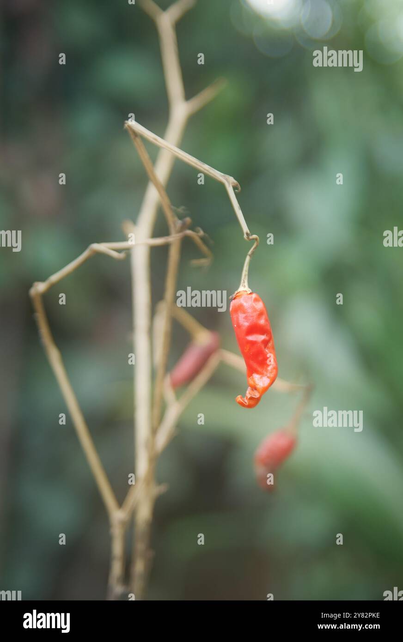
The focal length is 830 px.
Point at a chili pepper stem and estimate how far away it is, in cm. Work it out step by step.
Location: (247, 266)
Opposite edges: (241, 291), (254, 234)
Size in pixels = sqrt((254 - 241)**2 + (291 - 234)**2) = 58 px
Real size ~ 1.8 cm
Depth = focal length * real size / size in pixels = 830 * 1.8 / 58 = 25.8 cm
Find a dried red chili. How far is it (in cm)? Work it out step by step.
Location: (253, 337)
Opposite edges: (247, 235), (256, 405)
Size in pixels = sqrt((256 - 247)**2 + (405 - 235)**2) = 170 px
Real size ~ 5.2 cm
Depth = focal length * real size / size in pixels = 830 * 5.2 / 170 = 25.4 cm
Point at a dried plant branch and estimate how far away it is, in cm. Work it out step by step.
Location: (72, 404)
Opposite edges: (31, 287), (112, 516)
Size in pixels = sqrt((112 - 31)**2 + (516 - 287)**2) = 243 px
Real size ~ 9.2 cm
Depth = focal length * real size / size in pixels = 830 * 9.2 / 243 = 31.4 cm
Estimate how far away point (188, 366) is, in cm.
34.5
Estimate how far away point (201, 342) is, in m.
0.35
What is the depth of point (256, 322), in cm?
25.6
